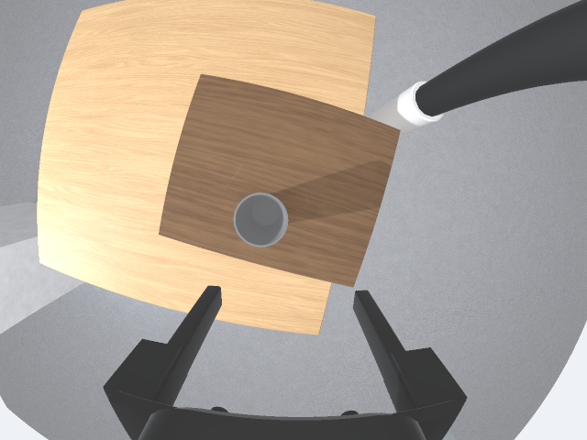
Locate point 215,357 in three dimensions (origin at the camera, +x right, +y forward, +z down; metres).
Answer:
(-0.513, 1.515, 0.907)

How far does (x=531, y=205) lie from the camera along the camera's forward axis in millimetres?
1465

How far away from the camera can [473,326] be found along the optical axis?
1586 millimetres

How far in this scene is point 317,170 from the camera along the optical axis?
480 mm

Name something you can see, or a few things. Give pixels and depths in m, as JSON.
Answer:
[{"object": "cup", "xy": [260, 219], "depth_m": 0.485}]

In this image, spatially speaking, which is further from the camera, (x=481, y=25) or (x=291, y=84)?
(x=481, y=25)

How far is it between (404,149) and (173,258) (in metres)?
1.33

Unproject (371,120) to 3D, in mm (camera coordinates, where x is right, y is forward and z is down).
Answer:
(151, 469, -194)

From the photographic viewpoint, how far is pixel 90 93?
0.43m

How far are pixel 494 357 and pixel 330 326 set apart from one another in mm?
1743

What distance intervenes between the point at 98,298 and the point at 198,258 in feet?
5.17

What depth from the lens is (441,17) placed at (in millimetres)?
1234

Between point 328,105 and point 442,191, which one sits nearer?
point 328,105

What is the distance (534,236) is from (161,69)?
2.54 metres

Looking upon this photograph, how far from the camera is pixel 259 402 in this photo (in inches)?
62.68

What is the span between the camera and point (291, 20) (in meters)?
0.43

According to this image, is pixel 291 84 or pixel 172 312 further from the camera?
pixel 172 312

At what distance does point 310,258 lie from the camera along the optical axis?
0.50 meters
